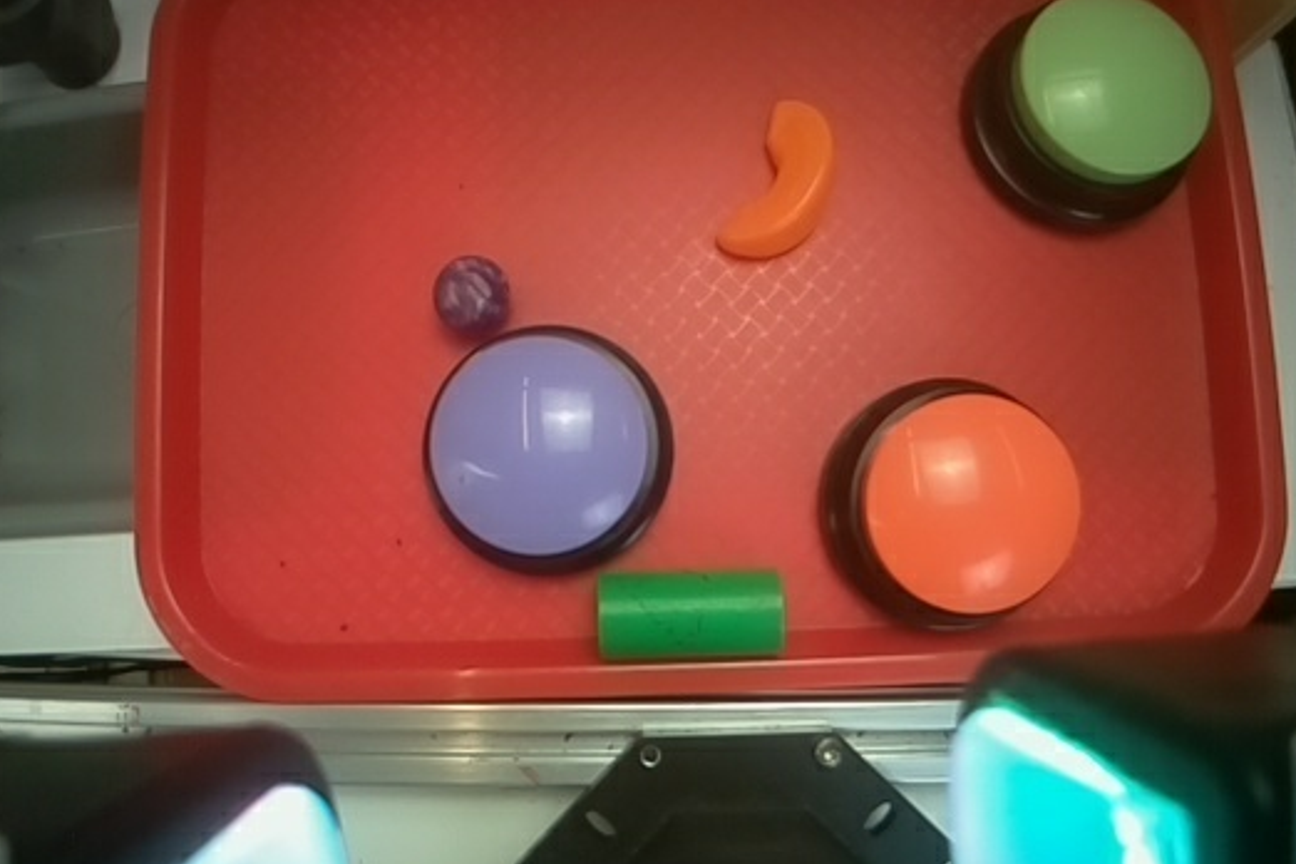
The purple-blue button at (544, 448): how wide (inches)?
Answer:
3.1 inches
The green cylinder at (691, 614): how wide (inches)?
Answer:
1.1 inches
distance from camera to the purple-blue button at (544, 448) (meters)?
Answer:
0.265 meters
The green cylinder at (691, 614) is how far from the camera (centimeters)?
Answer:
27.0 centimeters
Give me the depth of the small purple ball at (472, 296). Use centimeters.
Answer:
28.3 centimeters
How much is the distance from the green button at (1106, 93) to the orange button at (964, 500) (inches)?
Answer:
6.0 inches
